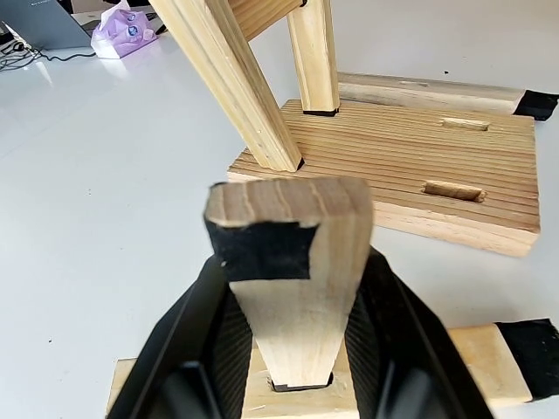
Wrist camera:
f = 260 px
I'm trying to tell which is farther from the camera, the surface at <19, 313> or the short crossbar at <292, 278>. The surface at <19, 313>
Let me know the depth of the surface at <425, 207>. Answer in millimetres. 170 mm
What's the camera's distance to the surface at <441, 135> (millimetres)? 206 mm
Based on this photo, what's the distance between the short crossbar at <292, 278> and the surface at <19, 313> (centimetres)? 23.5 cm
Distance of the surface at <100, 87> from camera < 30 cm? No
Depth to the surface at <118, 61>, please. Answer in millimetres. 492 mm
